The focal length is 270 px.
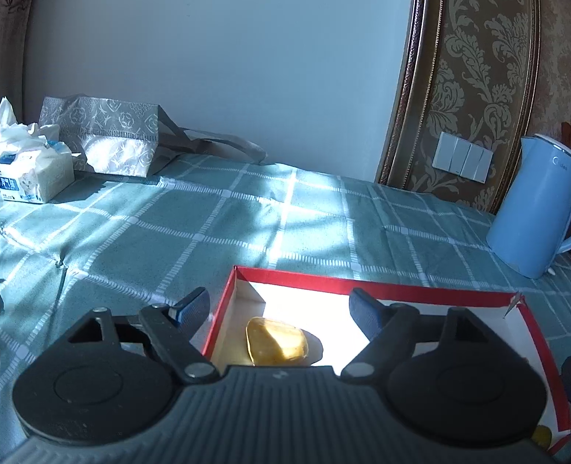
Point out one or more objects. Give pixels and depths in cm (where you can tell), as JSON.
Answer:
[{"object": "green checked tablecloth", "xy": [179, 231], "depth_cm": 29.9}, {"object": "tissue pack", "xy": [31, 175]}, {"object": "grey patterned bag", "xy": [104, 138], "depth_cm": 36.2}, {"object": "shallow red-rimmed box", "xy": [368, 286]}, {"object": "yellow ridged fruit", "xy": [275, 344], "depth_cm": 16.9}]

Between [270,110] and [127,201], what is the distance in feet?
1.318

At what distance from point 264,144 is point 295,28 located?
0.295 meters

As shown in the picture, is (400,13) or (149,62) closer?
(400,13)

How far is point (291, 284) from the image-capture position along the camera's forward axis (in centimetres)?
22.2

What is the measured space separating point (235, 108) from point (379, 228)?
0.448 metres

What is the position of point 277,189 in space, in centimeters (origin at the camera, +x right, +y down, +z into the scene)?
(-1.3, -6.6, 43.0)

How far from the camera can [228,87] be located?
58.0cm

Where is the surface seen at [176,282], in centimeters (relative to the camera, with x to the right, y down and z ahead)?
(-9.8, 4.6, 23.0)

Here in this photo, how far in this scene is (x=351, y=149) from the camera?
0.601 meters

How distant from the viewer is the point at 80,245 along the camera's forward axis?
24.0 centimetres

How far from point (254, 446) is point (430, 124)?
0.647 meters

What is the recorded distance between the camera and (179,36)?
1.699 feet

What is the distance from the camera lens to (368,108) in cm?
54.6

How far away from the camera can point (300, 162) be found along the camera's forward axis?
642 mm

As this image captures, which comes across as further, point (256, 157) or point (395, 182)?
point (395, 182)

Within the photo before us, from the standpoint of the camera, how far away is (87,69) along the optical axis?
554 millimetres

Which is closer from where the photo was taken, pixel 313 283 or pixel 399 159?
pixel 313 283
